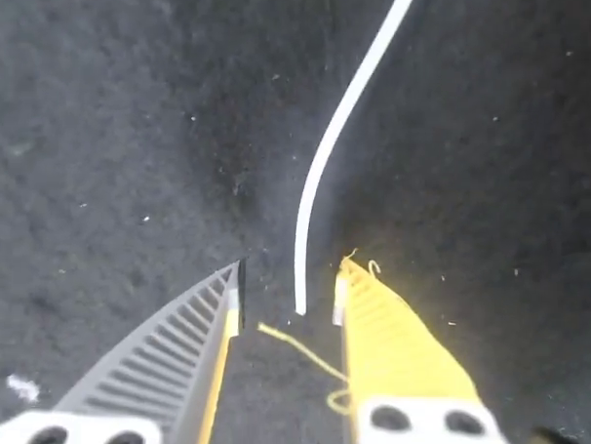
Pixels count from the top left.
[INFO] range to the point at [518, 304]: 15.7 cm
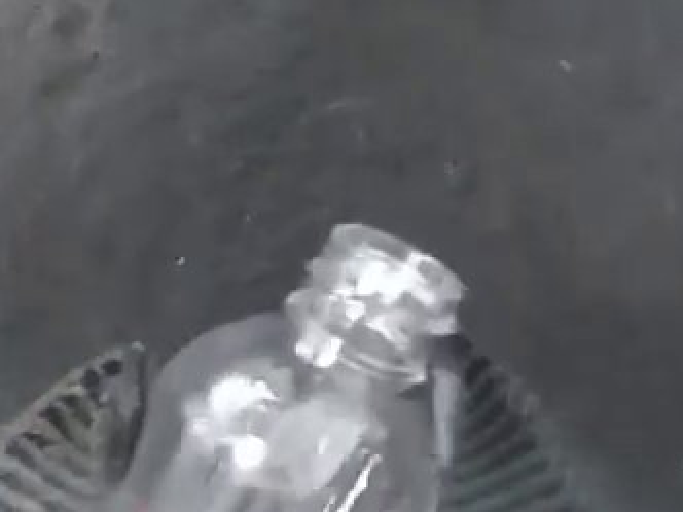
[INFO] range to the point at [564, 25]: 13.3 cm
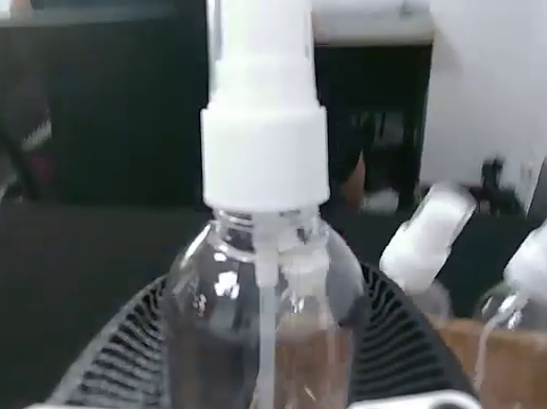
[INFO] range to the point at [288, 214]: 9.3 cm
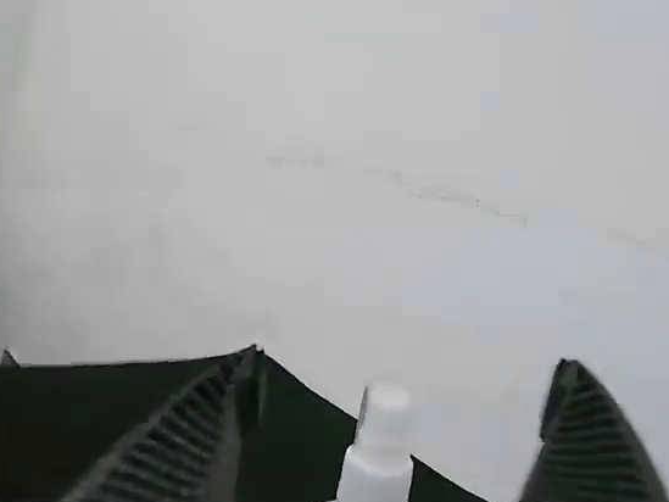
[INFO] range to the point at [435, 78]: 47.1 cm
